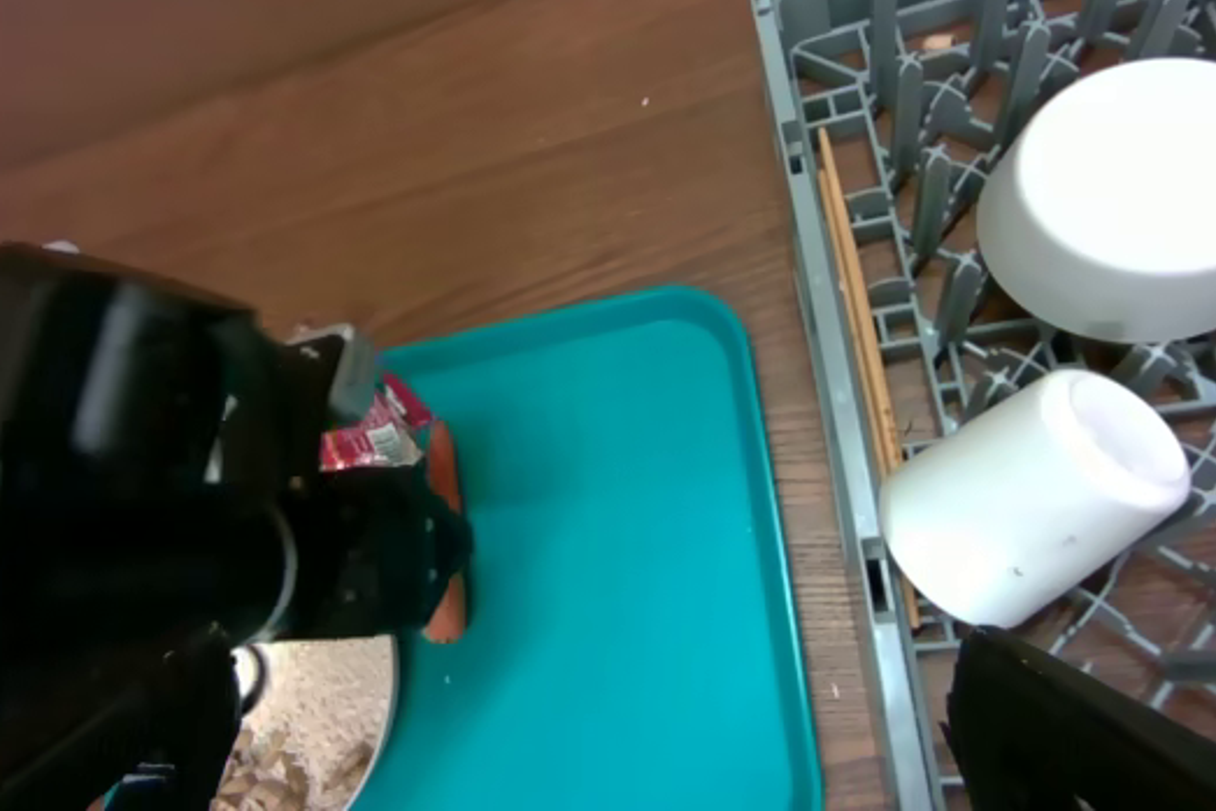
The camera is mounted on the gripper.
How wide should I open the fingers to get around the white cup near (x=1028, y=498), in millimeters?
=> About 66 mm across.
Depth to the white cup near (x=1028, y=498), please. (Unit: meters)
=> Roughly 0.252 m from the viewpoint.
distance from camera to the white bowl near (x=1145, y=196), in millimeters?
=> Its depth is about 283 mm.
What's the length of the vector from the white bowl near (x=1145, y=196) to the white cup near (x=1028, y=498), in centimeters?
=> About 13.0 cm, straight-line.
